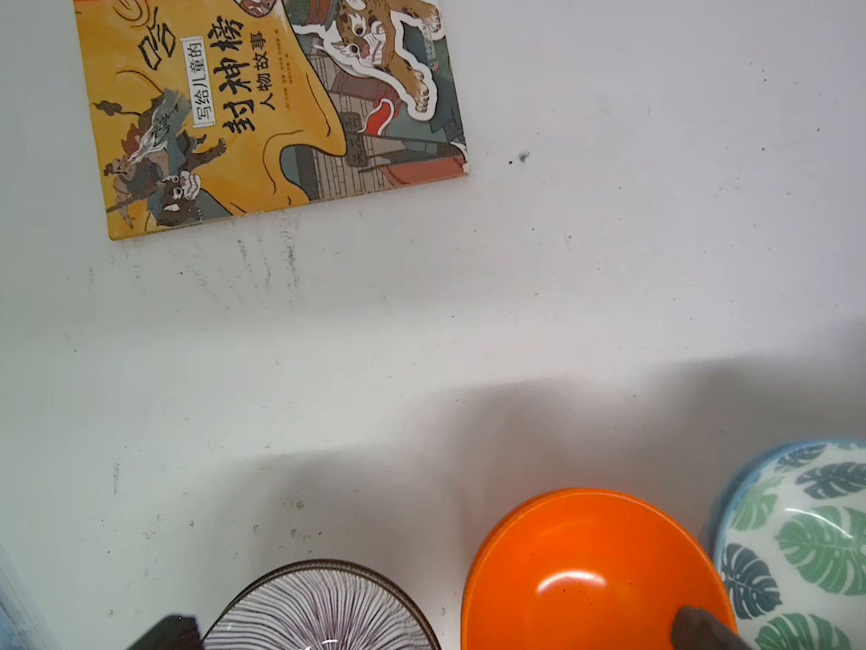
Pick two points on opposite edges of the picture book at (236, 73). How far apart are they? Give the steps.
Real size ~ 23.0 cm
Opposite edges: (89, 98), (446, 40)
Size in pixels = sqrt((446 - 89)**2 + (98 - 40)**2) = 362 px
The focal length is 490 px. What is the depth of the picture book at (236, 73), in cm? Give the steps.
Distance from the camera = focal length * real size / size in pixels = 490 * 23.0 / 362 = 31.1 cm
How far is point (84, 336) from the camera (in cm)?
29.9
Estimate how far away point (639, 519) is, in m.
0.219
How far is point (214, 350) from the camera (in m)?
0.297
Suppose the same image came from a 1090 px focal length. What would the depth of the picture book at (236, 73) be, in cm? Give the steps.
Distance from the camera = focal length * real size / size in pixels = 1090 * 23.0 / 362 = 69.3 cm
